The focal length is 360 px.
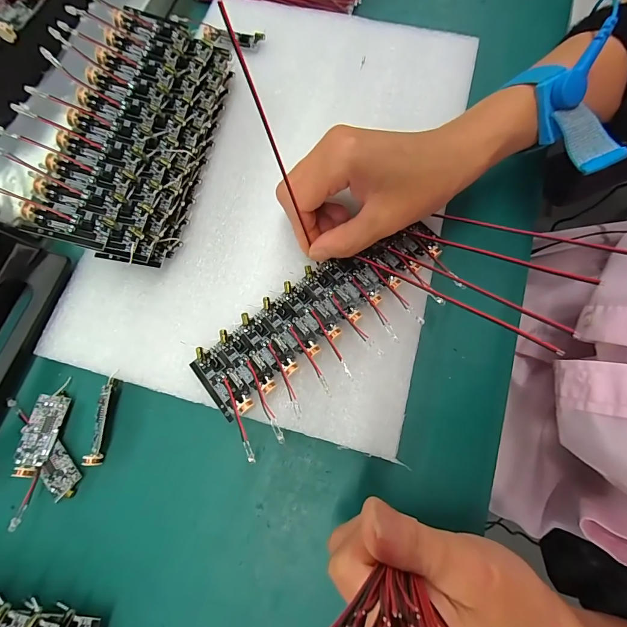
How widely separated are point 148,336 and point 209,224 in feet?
0.266

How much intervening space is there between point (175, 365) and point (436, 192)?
17.1cm

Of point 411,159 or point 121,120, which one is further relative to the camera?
point 121,120

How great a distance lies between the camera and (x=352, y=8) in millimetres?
299

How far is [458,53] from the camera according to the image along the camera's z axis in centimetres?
27.1

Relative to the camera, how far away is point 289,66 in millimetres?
277

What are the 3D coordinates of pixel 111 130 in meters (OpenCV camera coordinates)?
(-0.120, -0.108, 0.211)

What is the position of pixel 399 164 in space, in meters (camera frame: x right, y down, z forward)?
(0.042, -0.073, 0.175)

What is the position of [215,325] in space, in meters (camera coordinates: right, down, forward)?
(-0.058, 0.007, 0.213)

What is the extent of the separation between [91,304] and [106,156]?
0.288 ft

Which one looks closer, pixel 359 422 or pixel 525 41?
pixel 359 422

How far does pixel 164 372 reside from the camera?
0.677ft

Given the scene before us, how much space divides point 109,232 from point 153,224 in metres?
0.024

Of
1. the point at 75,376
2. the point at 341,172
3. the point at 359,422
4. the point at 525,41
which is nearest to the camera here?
the point at 341,172

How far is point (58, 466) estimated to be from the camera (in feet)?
0.645

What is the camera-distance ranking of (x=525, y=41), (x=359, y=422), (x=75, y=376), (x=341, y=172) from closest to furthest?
(x=341, y=172) → (x=359, y=422) → (x=75, y=376) → (x=525, y=41)

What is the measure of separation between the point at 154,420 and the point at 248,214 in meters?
0.141

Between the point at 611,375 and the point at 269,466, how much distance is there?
19.5cm

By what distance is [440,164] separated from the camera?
181 mm

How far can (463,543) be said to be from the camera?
13.8cm

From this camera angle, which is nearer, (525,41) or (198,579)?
(198,579)

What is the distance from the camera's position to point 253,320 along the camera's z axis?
0.695 feet

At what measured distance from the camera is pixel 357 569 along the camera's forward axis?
0.125m
